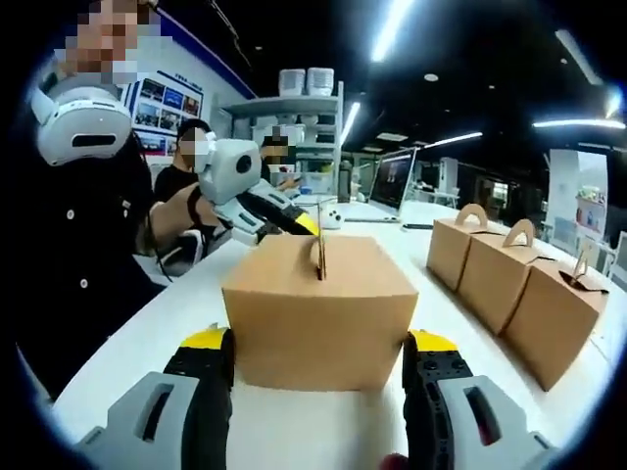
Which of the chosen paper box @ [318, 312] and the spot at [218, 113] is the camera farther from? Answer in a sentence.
Of the two, the chosen paper box @ [318, 312] and the spot at [218, 113], the farther is the spot at [218, 113].
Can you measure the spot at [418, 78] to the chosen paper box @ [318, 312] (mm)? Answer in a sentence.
A string stretched from the spot at [418, 78] to the chosen paper box @ [318, 312] would measure 3672 mm.
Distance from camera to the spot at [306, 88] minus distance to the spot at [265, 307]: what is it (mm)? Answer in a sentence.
How much farther the spot at [306, 88] is than the spot at [265, 307] from the camera: 1960 mm.
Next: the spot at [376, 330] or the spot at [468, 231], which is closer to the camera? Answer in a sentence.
The nearer to the camera, of the spot at [376, 330] and the spot at [468, 231], is the spot at [376, 330].
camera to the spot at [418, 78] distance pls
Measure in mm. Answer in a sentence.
The spot at [418, 78] sits 2248 mm from the camera.
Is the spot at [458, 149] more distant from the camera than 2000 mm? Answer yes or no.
Yes
